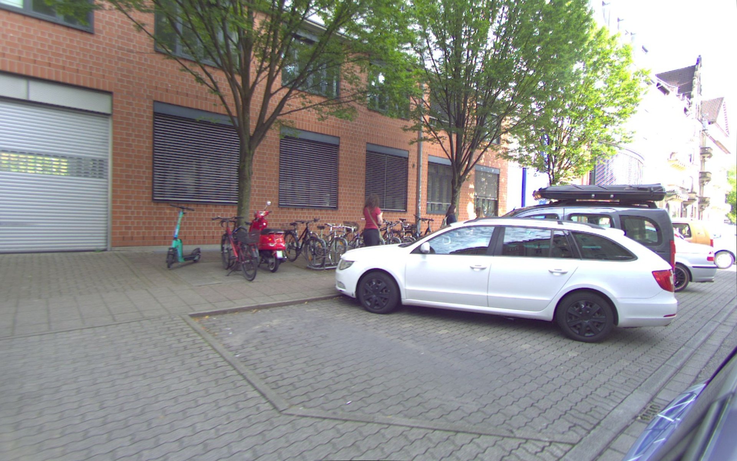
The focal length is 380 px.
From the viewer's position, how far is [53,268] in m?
6.98

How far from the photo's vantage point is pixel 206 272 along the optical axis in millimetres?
7402

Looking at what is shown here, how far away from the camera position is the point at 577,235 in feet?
16.2

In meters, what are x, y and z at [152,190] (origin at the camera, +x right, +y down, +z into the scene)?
(-5.54, -0.91, 9.99)

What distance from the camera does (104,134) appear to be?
9334mm

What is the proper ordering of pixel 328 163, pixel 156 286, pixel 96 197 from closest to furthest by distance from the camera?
pixel 156 286 < pixel 96 197 < pixel 328 163

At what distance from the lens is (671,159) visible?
139 feet

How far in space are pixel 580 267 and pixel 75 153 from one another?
34.8ft

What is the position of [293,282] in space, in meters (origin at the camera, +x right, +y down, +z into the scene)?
(-1.31, 1.02, 7.11)

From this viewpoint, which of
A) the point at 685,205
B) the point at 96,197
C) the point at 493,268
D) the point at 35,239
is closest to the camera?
the point at 493,268

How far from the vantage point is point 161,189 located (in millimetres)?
10104

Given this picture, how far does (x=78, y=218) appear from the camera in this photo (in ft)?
29.8

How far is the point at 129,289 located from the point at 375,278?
384 centimetres

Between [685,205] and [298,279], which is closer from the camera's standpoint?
[298,279]

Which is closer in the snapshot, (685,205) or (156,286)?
(156,286)

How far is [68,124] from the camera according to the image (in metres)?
8.89

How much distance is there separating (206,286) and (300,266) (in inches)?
104

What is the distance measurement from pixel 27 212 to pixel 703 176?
75.3m

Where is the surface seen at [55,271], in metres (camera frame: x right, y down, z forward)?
(-5.50, 0.78, 6.82)

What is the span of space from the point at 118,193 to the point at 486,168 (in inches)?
644

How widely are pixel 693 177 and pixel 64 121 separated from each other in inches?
2558

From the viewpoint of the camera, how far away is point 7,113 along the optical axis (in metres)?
8.23

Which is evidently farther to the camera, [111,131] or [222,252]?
[111,131]
